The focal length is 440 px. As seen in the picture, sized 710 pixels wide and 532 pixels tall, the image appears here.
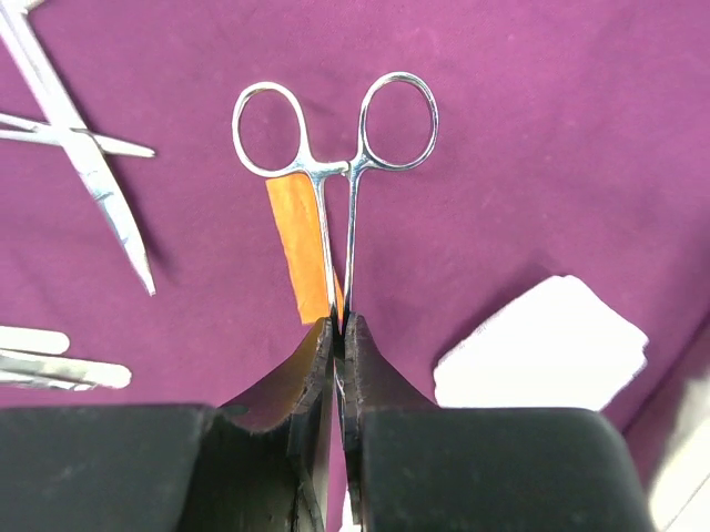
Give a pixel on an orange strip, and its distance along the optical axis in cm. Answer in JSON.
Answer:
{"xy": [297, 238], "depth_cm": 17.0}

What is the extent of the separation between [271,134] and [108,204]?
6.8 centimetres

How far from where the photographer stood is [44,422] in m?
0.033

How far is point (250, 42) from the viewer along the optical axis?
152 millimetres

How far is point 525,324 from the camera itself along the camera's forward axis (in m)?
0.165

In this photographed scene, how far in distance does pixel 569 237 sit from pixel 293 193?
0.106 meters

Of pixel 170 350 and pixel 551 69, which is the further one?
pixel 170 350

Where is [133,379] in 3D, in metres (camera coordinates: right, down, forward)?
(-0.099, 0.049, 0.193)

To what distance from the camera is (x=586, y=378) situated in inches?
6.74

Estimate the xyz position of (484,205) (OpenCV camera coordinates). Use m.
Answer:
(0.047, -0.024, 0.163)

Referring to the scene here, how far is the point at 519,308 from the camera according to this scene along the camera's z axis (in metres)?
0.164

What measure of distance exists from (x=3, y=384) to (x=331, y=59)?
0.201 metres

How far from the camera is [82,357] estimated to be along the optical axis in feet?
0.629

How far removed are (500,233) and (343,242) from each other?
0.060 metres

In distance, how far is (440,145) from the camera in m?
0.158

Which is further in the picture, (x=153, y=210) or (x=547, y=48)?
(x=153, y=210)

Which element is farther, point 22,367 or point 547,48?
point 22,367

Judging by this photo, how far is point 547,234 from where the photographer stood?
16.5 cm
